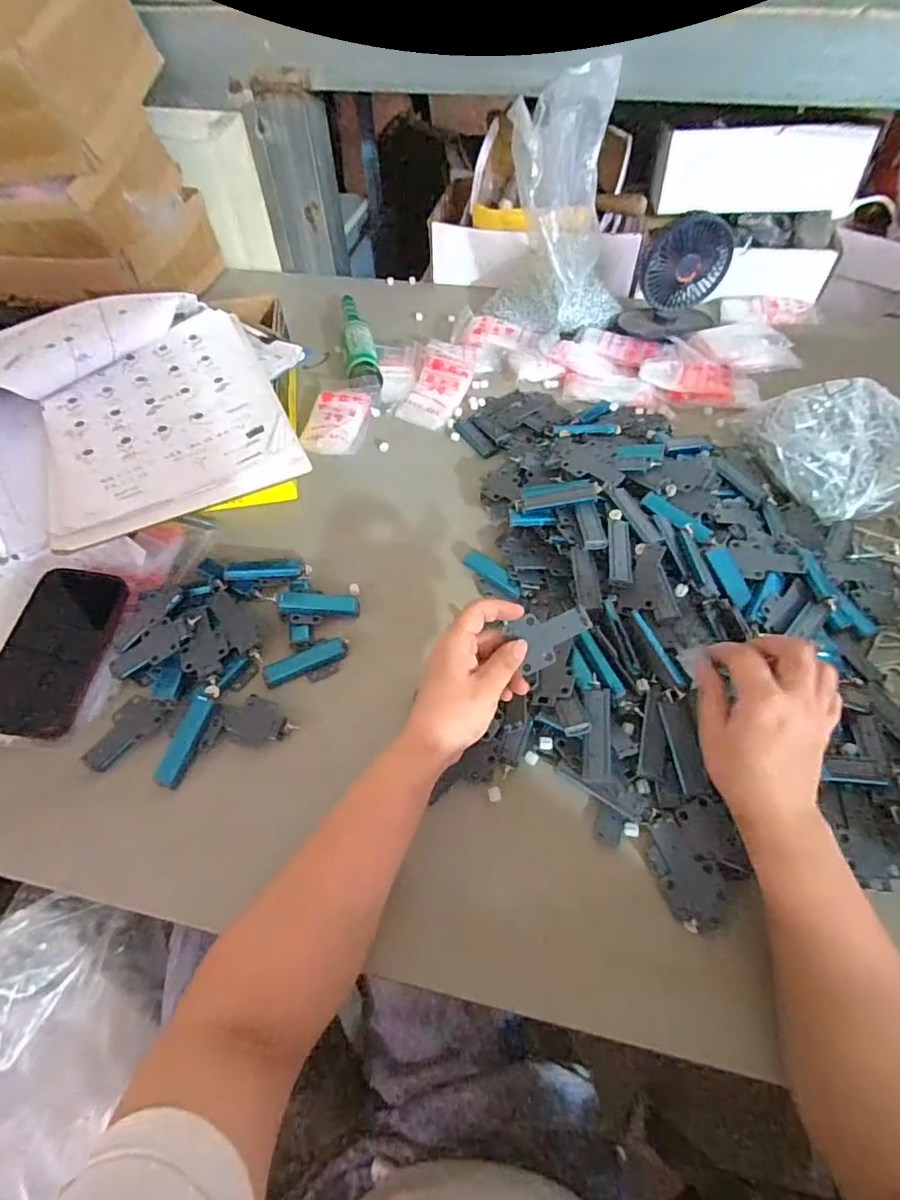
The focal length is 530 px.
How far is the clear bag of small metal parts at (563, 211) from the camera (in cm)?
74.8
